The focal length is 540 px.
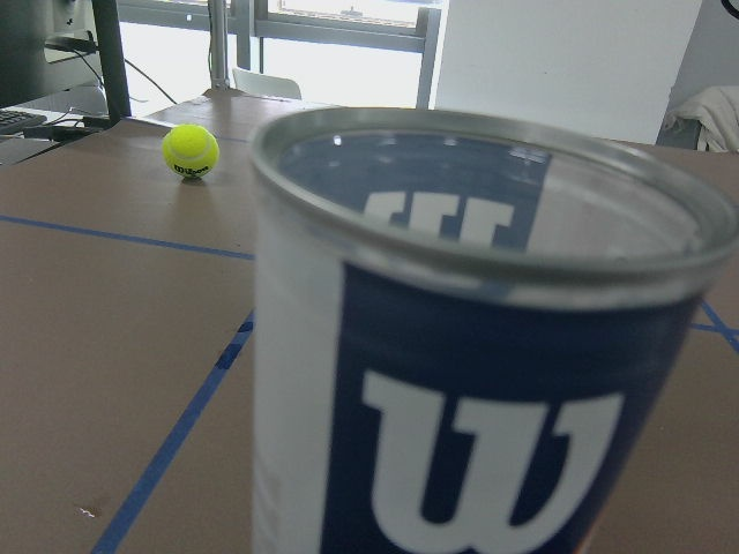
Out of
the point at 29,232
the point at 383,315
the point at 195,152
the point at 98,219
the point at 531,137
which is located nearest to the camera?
the point at 383,315

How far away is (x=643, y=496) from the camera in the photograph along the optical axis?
304 millimetres

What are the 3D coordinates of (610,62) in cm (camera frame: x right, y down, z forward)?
(96.1, -86.6, 213.7)

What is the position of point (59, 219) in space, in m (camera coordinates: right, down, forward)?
(-0.316, -0.061, 0.546)

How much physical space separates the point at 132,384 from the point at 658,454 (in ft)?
1.10

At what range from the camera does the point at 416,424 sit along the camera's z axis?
13.6 centimetres

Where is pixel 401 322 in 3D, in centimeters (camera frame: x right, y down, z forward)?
(0.7, 0.9, 11.3)

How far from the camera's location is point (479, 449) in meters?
0.14

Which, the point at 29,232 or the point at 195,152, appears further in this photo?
the point at 195,152

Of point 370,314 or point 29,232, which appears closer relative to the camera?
point 370,314

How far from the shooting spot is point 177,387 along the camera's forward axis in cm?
34.6

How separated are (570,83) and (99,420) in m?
2.29

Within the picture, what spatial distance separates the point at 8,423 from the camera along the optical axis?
0.30 metres

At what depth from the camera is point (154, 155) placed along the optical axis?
2.482ft

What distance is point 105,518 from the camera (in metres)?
0.26

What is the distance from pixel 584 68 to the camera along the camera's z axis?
2.16 meters

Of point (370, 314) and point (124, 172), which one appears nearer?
point (370, 314)

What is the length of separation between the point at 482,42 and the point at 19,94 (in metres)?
1.80

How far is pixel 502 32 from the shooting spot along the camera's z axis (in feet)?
7.01

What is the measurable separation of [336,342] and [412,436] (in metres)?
0.03

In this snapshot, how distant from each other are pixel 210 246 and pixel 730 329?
490 millimetres

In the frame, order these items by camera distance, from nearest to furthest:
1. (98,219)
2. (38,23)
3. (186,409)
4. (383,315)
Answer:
(383,315), (186,409), (98,219), (38,23)

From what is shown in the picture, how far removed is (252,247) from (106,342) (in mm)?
187
